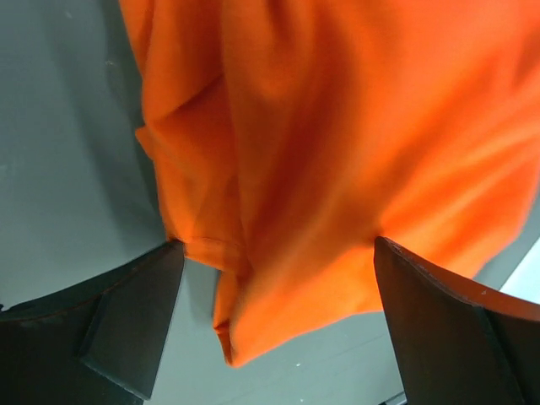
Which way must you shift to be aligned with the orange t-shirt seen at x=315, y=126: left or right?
From what I can see, right.
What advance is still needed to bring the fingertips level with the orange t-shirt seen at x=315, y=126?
Approx. 1.3 centimeters.
